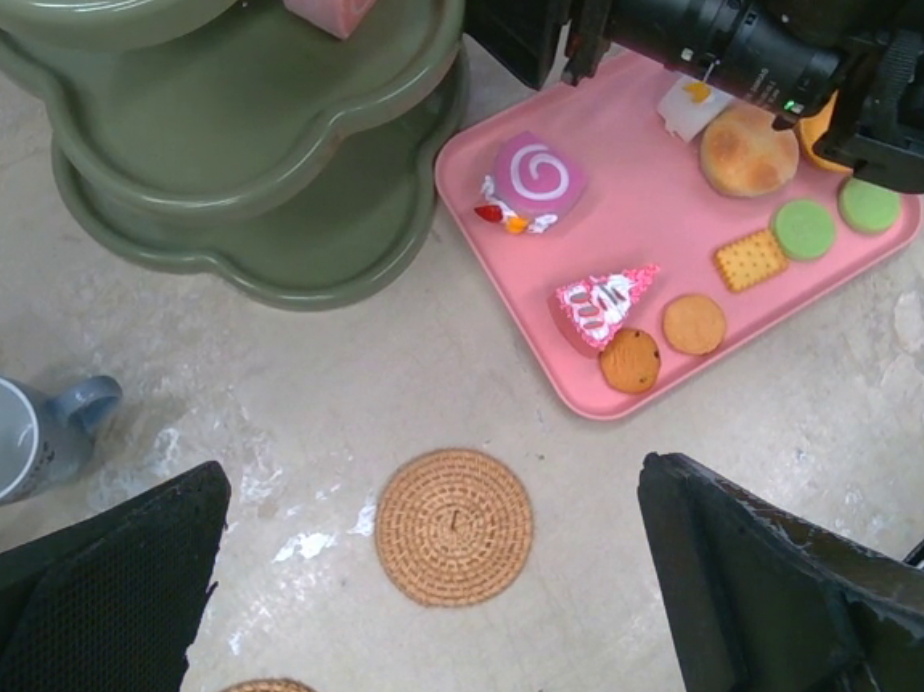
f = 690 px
Report the 3D vector pointing from the gripper's fingertips to the cake slice. Axes: x right, y down, z forward. Units: inches. Answer: (3.3, -2.2, 11.2)
Express the swirl roll's location in a fingertip-centered frame whose axes match the camera (x right, y down, z forward). Units: inches. Answer: (1.7, -5.4, 11.7)
Describe the bun's position with the gripper's fingertips as the reference point: three values x, y, z in inches, camera axes x right, y down, z forward. Answer: (7.3, -6.3, 12.3)
